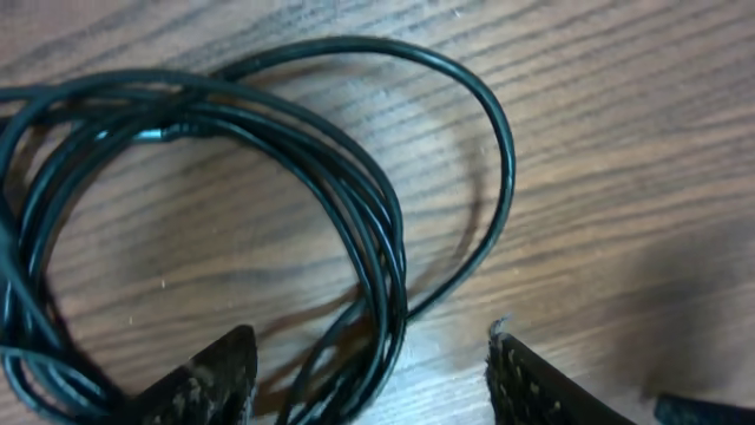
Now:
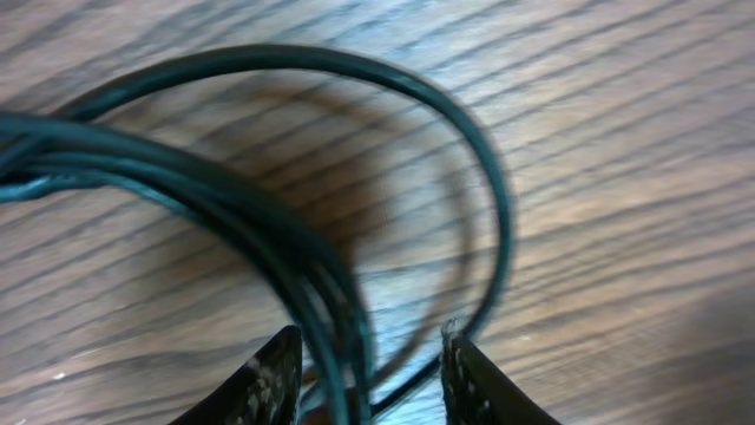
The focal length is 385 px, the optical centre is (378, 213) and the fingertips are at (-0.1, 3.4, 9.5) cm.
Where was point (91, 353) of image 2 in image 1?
[189, 268]
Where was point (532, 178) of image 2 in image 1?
[525, 147]
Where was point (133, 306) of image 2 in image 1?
[225, 231]
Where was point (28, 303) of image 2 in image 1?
[146, 225]
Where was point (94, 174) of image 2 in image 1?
[219, 122]
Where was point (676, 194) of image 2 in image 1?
[627, 164]
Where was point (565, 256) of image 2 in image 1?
[547, 208]
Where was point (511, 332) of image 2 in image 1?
[505, 265]
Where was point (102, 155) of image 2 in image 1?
[230, 107]
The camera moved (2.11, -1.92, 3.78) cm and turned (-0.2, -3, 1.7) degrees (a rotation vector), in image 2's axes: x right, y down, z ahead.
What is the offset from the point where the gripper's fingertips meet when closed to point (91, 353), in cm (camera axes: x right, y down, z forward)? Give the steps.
Match in image 1: (189, 268)
Lens distortion: small
Corrected for the turn = (189, 268) rotated by (0.2, 3, -1.7) degrees = (215, 270)
Parallax in x = 215 - 91 = 124 px
Pixels from centre = 215 - 378 = -163 px
Depth = (focal length * move right - pixels from centre * move ahead) / parallax = (385 * 2.11 - (-163) * 3.78) / 124 = (812.35 - (-616.14)) / 124 = 1428.49 / 124 = 11.5 cm
Right of the camera: about -8.7 cm
Down from the camera: about 4.3 cm
Offset = (right, down, depth) - fingertips = (-8.7, 4.3, 11.5) - (-0.1, 3.4, 9.5) = (-8.6, 0.9, 2.0) cm
Between the fingers? no
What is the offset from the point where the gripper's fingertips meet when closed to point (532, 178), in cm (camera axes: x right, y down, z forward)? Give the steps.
Match in image 1: (525, 147)
Lens distortion: small
Corrected for the turn = (525, 147) rotated by (0.2, 3, -1.7) degrees = (547, 139)
Parallax in y = 139 - 178 = -39 px
Pixels from centre = 139 - 213 = -74 px
Depth = (focal length * move down - pixels from centre * move ahead) / parallax = (385 * (-1.92) - (-74) * 3.78) / (-39) = (-739.2 - (-279.72)) / (-39) = -459.48 / (-39) = 11.8 cm
Right of the camera = (x - centre x) * depth / focal length = (532 - 378) * 11.8 / 385 = 4.7 cm
Down from the camera = (y - centre y) * depth / focal length = (178 - 213) * 11.8 / 385 = -1.1 cm
Offset = (right, down, depth) - fingertips = (4.7, -1.1, 11.8) - (-0.1, 3.4, 9.5) = (4.8, -4.5, 2.3) cm
Between the fingers? no
